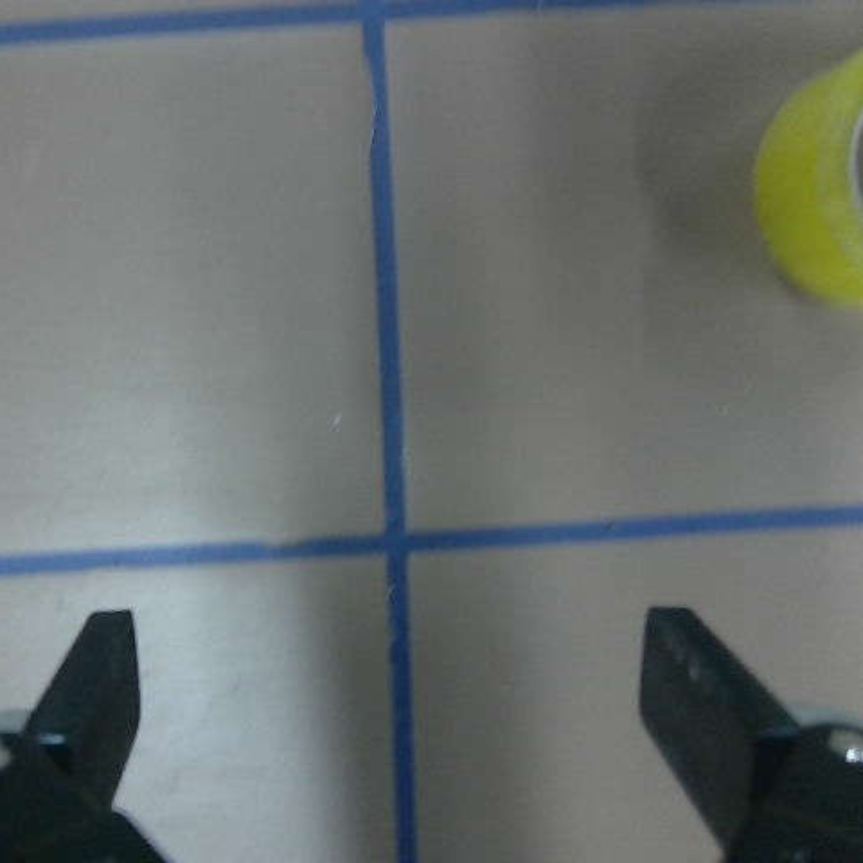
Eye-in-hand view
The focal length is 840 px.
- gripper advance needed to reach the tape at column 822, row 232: 21.0 cm
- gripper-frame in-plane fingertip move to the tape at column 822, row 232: right by 18.7 cm / up by 7.9 cm
